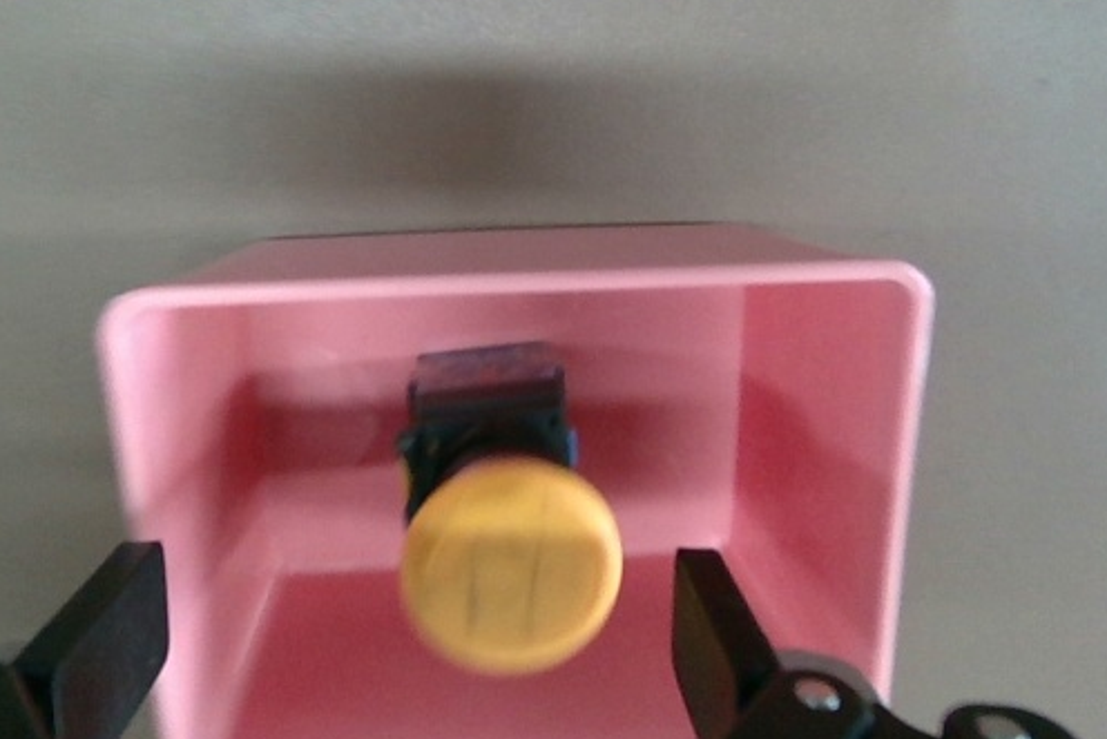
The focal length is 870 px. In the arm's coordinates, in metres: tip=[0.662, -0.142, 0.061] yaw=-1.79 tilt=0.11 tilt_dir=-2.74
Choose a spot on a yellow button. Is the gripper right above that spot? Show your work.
Yellow button: at (512, 559)
Where the gripper would land: (428, 570)
Gap right in the image ≈ 0.015 m
Gap up in the image ≈ 0.010 m
Image right, in the arm's axes = (cos(yaw), sin(yaw)) = (cos(-1.79), sin(-1.79)) = (-0.217, -0.976)
Image up, in the arm's axes = (-sin(yaw), cos(yaw)) = (0.976, -0.217)
Move = gap right · image right + gap up · image up = 0.015 · (-0.217, -0.976) + 0.010 · (0.976, -0.217) = (0.007, -0.017) m
New position = tip + move = (0.662, -0.142) + (0.007, -0.017) = (0.669, -0.159) m
Length of the move = √(0.007² + (-0.017)²) = 0.018 m
Lined up (within 0.02 m)? 0.018 < 0.02, so yes
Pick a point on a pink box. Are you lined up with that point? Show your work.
Pink box: at (744, 365)
Where the gripper would land: (428, 570)
Gap right in the image ≈ 0.084 m
Gap up in the image ≈ 0.017 m
Image right, in the arm's axes = (cos(yaw), sin(yaw)) = (cos(-1.79), sin(-1.79)) = (-0.217, -0.976)
Image up, in the arm's axes = (-sin(yaw), cos(yaw)) = (0.976, -0.217)
Move = gap right · image right + gap up · image up = 0.084 · (-0.217, -0.976) + 0.017 · (0.976, -0.217) = (-0.002, -0.086) m
New position = tip + move = (0.662, -0.142) + (-0.002, -0.086) = (0.660, -0.228) m
Length of the move = √((-0.002)² + (-0.086)²) = 0.086 m
Lined up (within 0.02 m)? 0.086 ≥ 0.02, so no
